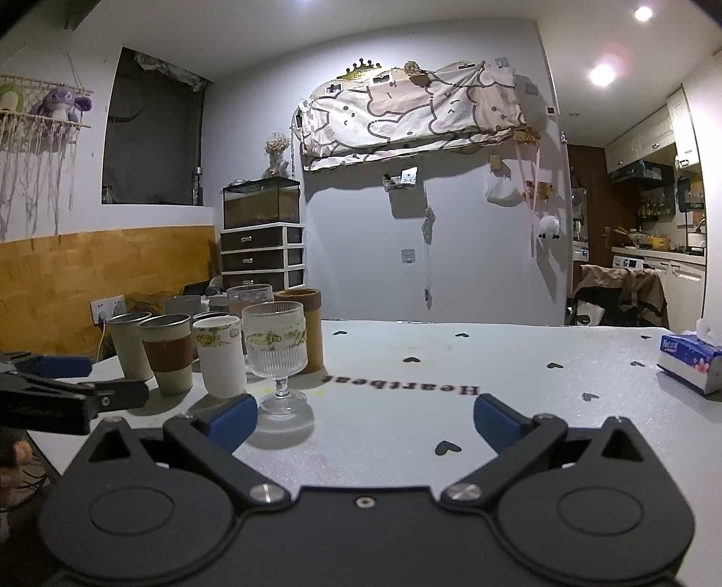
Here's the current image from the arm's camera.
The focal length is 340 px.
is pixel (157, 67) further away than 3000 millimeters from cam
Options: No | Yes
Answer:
No
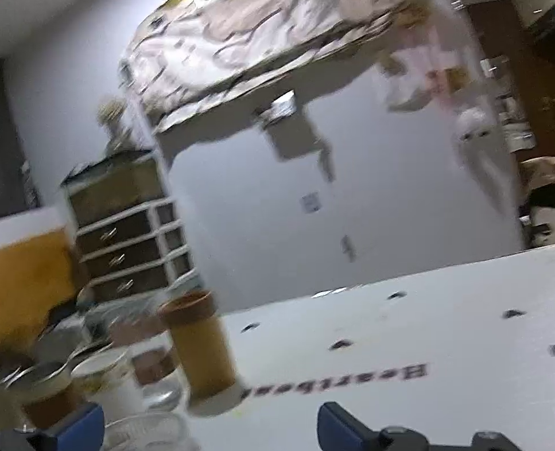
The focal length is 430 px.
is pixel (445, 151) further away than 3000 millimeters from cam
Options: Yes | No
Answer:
No
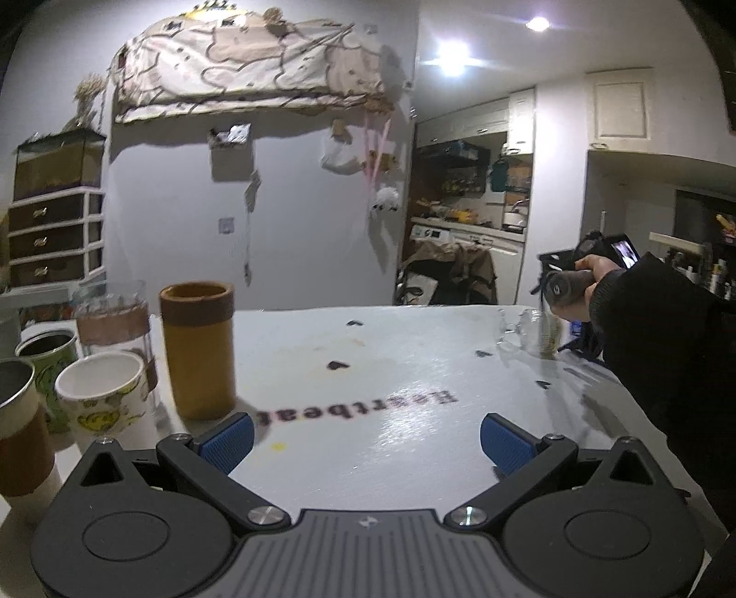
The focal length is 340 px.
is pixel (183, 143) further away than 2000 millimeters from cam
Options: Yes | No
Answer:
No
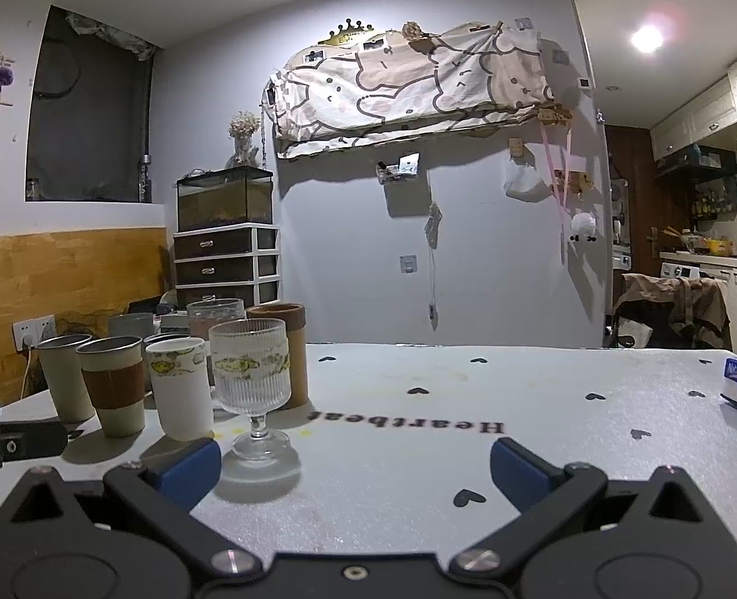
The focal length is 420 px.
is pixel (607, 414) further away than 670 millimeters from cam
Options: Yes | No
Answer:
No
